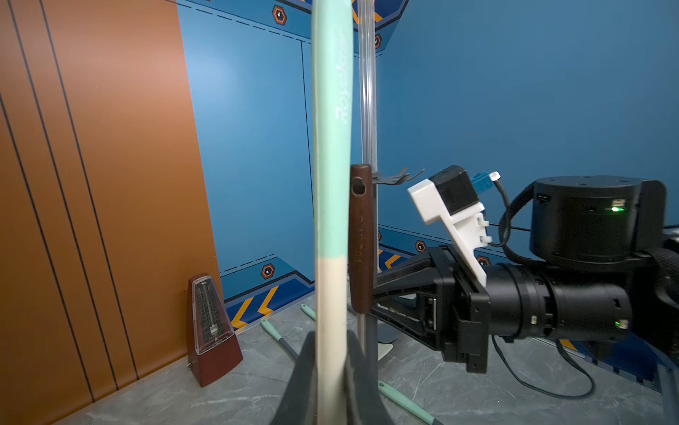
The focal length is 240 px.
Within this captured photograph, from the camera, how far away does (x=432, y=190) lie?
0.188 meters

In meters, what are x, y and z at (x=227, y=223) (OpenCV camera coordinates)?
(-0.280, 0.037, 0.632)

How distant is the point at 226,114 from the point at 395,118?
55.1 cm

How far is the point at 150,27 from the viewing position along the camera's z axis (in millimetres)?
485

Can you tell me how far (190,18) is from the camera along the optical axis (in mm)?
531

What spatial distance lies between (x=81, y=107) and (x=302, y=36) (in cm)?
55.4

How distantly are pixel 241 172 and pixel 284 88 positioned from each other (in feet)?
0.863

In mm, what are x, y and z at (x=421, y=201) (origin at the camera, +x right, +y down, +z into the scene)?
(72, -6, 193)

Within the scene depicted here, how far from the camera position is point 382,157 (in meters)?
0.909

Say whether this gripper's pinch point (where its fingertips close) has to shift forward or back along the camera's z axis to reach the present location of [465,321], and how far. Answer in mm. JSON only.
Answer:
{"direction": "forward", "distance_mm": 81}

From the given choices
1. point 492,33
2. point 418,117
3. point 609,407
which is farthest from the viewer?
point 418,117

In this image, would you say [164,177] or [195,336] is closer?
[195,336]

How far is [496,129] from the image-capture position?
0.620 metres

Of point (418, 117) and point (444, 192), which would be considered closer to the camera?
point (444, 192)

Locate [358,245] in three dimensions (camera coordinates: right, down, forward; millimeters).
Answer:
(20, 26, 182)

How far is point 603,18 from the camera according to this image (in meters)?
0.464

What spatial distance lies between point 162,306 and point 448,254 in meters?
0.625

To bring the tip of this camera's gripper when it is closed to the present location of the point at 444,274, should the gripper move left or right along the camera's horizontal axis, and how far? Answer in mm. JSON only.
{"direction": "right", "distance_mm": 94}

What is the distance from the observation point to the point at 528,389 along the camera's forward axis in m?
0.439

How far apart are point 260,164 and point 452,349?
608 mm

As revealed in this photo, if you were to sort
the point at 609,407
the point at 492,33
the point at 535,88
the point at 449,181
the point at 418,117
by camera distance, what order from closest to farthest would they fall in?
the point at 449,181 → the point at 609,407 → the point at 535,88 → the point at 492,33 → the point at 418,117

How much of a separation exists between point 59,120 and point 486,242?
0.673m

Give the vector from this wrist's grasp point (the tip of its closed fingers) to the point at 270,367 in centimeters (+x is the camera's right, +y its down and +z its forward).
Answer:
(-13.6, 27.7, 42.8)

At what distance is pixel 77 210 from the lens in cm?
44.5

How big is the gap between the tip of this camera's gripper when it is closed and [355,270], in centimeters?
9.4

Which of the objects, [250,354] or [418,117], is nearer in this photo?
[250,354]

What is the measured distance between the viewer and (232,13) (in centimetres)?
58.1
